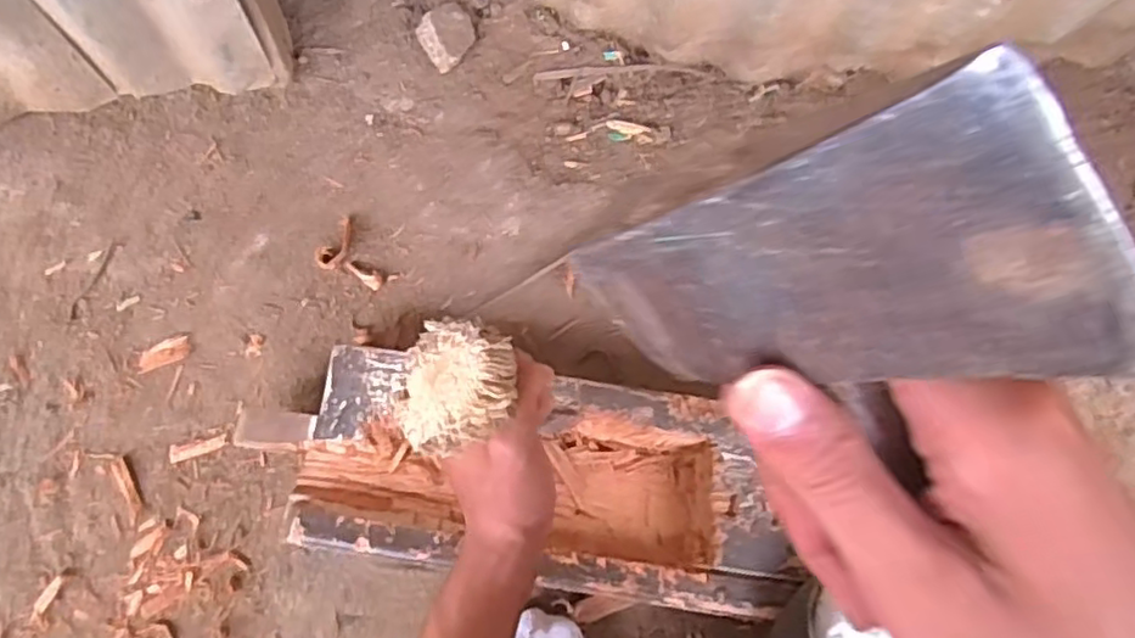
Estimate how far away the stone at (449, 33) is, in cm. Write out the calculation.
Edges: (428, 10), (461, 61)
True size ≈ 5.5 cm
Size in the image = sqrt((461 - 428)^2 + (61 - 10)^2) = 61 px
Focal length ≈ 740 px
Depth = focal length * true size / size in the image = 740 * 5.5 / 61 = 66.7 cm
